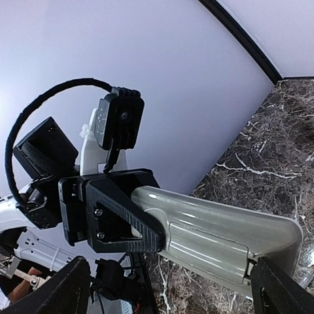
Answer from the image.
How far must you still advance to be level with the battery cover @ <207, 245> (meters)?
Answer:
Approximately 0.022 m.
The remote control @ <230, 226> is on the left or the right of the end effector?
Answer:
Right, as far as I can tell.
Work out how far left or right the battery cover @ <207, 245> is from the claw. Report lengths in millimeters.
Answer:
19 mm right.
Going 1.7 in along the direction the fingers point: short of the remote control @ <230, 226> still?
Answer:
No
